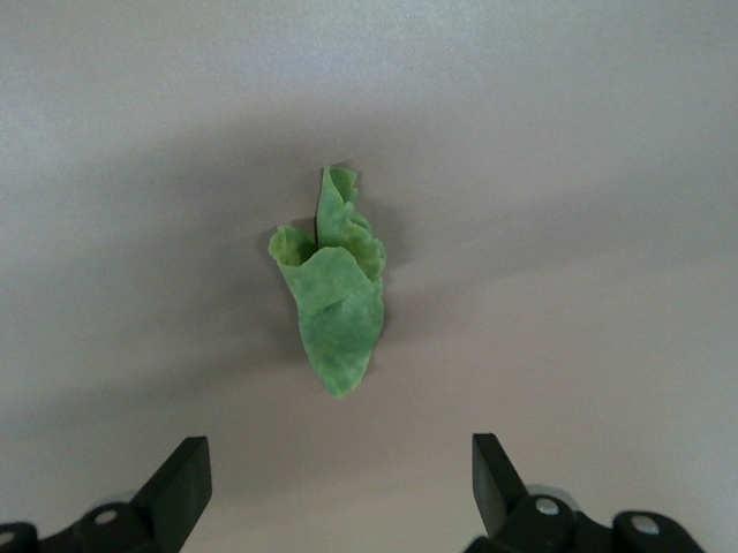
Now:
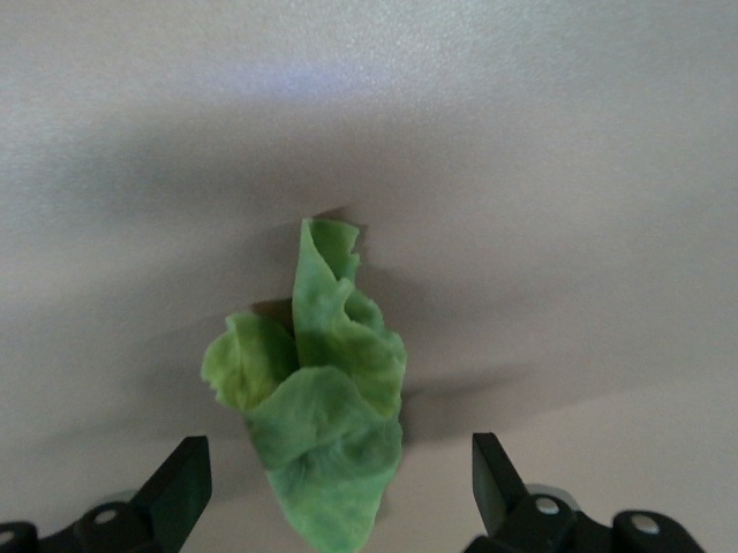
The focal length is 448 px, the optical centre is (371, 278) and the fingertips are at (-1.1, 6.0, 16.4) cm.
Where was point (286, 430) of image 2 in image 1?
[315, 285]
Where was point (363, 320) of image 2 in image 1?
[360, 225]
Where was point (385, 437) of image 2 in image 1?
[373, 305]
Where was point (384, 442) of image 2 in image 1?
[372, 310]
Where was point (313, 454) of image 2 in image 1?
[328, 310]
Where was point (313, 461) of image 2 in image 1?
[328, 317]
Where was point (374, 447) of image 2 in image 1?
[366, 311]
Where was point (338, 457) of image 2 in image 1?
[344, 315]
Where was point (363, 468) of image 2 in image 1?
[359, 326]
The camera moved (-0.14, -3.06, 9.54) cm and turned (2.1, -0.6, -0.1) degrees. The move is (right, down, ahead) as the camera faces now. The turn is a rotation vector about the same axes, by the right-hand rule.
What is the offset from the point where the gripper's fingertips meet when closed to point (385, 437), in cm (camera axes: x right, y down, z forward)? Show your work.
Same point in image 1: (373, 305)
Lens distortion: small
Corrected for the turn = (373, 305) rotated by (-2.1, 0.6, 0.1) degrees = (378, 322)
Parallax in y = 322 − 437 = -115 px
Pixels from centre = 322 − 278 = 44 px
Depth = (focal length × move down − pixels from centre × move ahead) ÷ parallax = (448 × (-3.06) − 44 × 9.54) ÷ (-115) = (-1370.88 − 419.76) ÷ (-115) = -1790.64 ÷ (-115) = 15.6 cm
Right of the camera = (x − centre x) × depth ÷ focal length = (385 − 371) × 15.6 ÷ 448 = 0.5 cm
Down from the camera = (y − centre y) × depth ÷ focal length = (437 − 278) × 15.6 ÷ 448 = 5.5 cm
Offset = (right, down, depth) − fingertips = (0.5, 5.5, 15.6) − (-1.1, 6.0, 16.4) = (1.6, -0.5, -0.8) cm
Between the fingers? yes
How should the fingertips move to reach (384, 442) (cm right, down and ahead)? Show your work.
Same point in image 1: (372, 310)
Lens distortion: small
Corrected for the turn = (372, 310) rotated by (-2.1, 0.6, 0.1) degrees = (377, 327)
Parallax in y = 327 − 442 = -115 px
Pixels from centre = 327 − 278 = 49 px
Depth = (focal length × move down − pixels from centre × move ahead) ÷ parallax = (448 × (-3.06) − 49 × 9.54) ÷ (-115) = (-1370.88 − 467.46) ÷ (-115) = -1838.34 ÷ (-115) = 16.0 cm
Right of the camera = (x − centre x) × depth ÷ focal length = (384 − 371) × 16.0 ÷ 448 = 0.5 cm
Down from the camera = (y − centre y) × depth ÷ focal length = (442 − 278) × 16.0 ÷ 448 = 5.9 cm
Offset = (right, down, depth) − fingertips = (0.5, 5.9, 16.0) − (-1.1, 6.0, 16.4) = (1.6, -0.1, -0.4) cm
Between the fingers? yes
